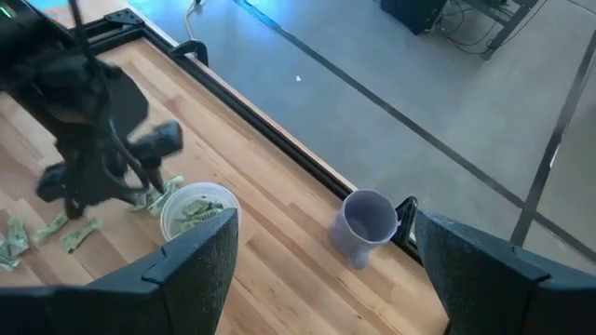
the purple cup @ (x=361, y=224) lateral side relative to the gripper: right
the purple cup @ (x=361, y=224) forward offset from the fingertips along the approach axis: 35.1 centimeters
